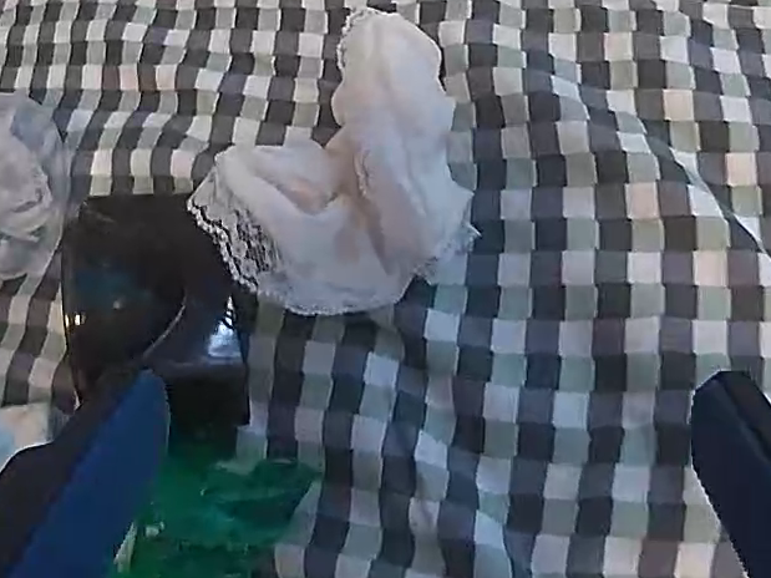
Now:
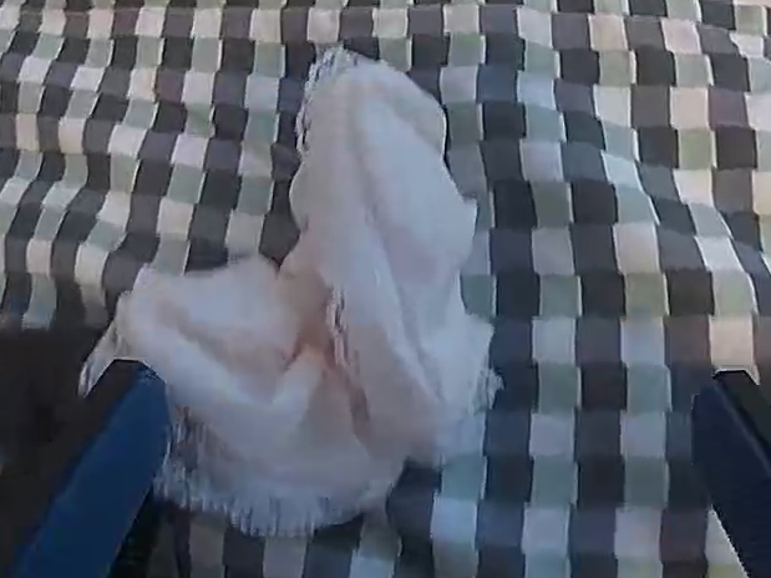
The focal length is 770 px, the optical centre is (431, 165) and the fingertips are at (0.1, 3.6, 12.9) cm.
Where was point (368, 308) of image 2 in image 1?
[383, 157]
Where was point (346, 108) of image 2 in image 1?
[371, 41]
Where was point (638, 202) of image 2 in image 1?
[576, 108]
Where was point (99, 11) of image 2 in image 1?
out of view
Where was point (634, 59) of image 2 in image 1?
[579, 14]
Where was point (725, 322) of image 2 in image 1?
[636, 187]
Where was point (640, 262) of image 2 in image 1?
[576, 146]
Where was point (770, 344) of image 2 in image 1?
[671, 202]
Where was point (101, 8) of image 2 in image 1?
out of view
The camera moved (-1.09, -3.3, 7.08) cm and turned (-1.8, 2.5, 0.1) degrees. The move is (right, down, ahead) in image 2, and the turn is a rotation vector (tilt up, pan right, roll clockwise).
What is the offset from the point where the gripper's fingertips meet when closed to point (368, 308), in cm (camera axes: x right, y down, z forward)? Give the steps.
Same point in image 1: (383, 157)
Lens distortion: small
Corrected for the turn = (383, 157) rotated by (1.8, -2.5, -0.1) degrees = (349, 133)
Parallax in y = 133 - 308 = -175 px
Pixels from centre = 133 - 165 = -32 px
Depth = (focal length × move down - pixels from centre × move ahead) / parallax = (770 × (-3.3) - (-32) × 7.08) / (-175) = (-2541 - (-226.56)) / (-175) = -2314.44 / (-175) = 13.2 cm
Right of the camera = (x - centre x) × depth / focal length = (368 - 431) × 13.2 / 770 = -1.1 cm
Down from the camera = (y - centre y) × depth / focal length = (308 - 165) × 13.2 / 770 = 2.5 cm
From the fingertips = (right, down, depth) - fingertips = (-1.1, 2.5, 13.2) - (0.1, 3.6, 12.9) = (-1.2, -1.1, 0.3) cm
Is that point where the fingertips would close? maybe
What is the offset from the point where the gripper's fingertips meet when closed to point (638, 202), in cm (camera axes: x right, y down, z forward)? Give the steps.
Same point in image 1: (576, 108)
Lens distortion: small
Corrected for the turn = (576, 108) rotated by (1.8, -2.5, -0.1) degrees = (542, 84)
Parallax in y = 84 - 202 = -118 px
Pixels from centre = 84 - 165 = -81 px
Depth = (focal length × move down - pixels from centre × move ahead) / parallax = (770 × (-3.3) - (-81) × 7.08) / (-118) = (-2541 - (-573.48)) / (-118) = -1967.52 / (-118) = 16.7 cm
Right of the camera = (x - centre x) × depth / focal length = (638 - 431) × 16.7 / 770 = 4.5 cm
Down from the camera = (y - centre y) × depth / focal length = (202 - 165) × 16.7 / 770 = 0.8 cm
From the fingertips = (right, down, depth) - fingertips = (4.5, 0.8, 16.7) - (0.1, 3.6, 12.9) = (4.4, -2.8, 3.8) cm
Is that point where the fingertips would close? no
